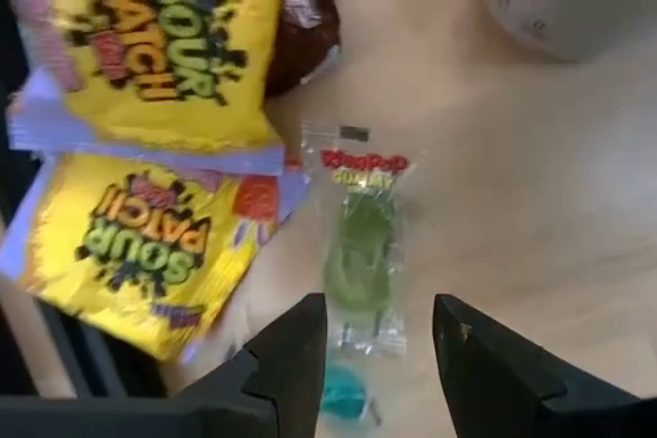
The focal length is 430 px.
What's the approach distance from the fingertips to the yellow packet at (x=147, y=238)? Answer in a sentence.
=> The yellow packet at (x=147, y=238) lies ahead of the gripper tips, along the gripper axis, by 3.6 cm.
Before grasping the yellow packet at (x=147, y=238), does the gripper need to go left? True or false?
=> true
